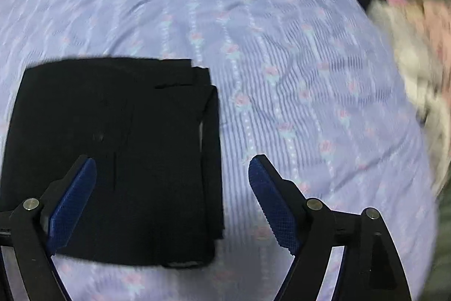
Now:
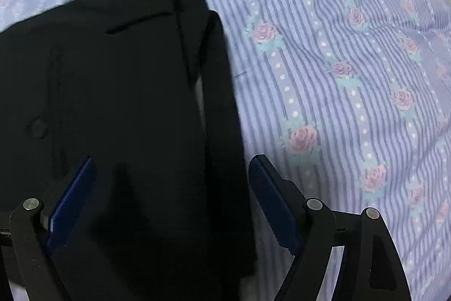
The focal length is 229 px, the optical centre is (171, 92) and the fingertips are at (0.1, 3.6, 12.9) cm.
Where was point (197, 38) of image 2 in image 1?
[204, 101]
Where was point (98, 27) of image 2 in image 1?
[148, 83]
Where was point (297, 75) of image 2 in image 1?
[256, 127]
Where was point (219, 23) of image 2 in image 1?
[216, 93]
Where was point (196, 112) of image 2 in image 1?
[197, 140]
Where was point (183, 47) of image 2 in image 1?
[195, 104]
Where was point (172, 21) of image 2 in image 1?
[191, 88]
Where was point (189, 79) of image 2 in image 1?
[196, 123]
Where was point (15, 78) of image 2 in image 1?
[73, 101]
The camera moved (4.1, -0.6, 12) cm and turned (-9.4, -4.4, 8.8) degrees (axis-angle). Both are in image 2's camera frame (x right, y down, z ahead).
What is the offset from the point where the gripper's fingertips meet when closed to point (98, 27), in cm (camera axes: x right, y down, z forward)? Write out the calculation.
Match in image 1: (148, 83)
Lens distortion: too large to triangulate
Estimated depth: about 17.1 cm
Right of the camera: about -5.8 cm
Down from the camera: about -5.2 cm
Offset = (right, down, depth) - fingertips = (-5.8, -5.2, 17.1) - (0.1, 3.6, 12.9) = (-5.9, -8.8, 4.2) cm
Is that point where the fingertips would close? no
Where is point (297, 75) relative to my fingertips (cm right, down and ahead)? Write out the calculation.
Match in image 1: (256, 127)
Lens distortion: too large to triangulate
Estimated depth: about 14.4 cm
Right of the camera: about 9.0 cm
Down from the camera: about -1.2 cm
Offset = (right, down, depth) - fingertips = (9.0, -1.2, 14.4) - (0.1, 3.6, 12.9) = (8.9, -4.8, 1.5) cm
Is that point where the fingertips would close? no
